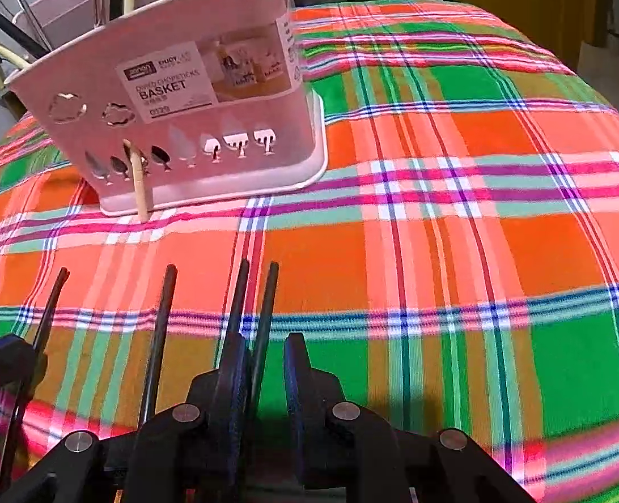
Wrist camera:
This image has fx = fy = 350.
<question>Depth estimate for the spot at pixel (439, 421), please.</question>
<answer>~102 mm</answer>
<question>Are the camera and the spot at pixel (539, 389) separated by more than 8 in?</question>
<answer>No</answer>
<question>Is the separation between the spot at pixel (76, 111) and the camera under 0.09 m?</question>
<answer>No</answer>
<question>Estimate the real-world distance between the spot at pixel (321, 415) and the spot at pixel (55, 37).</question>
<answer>~221 mm</answer>
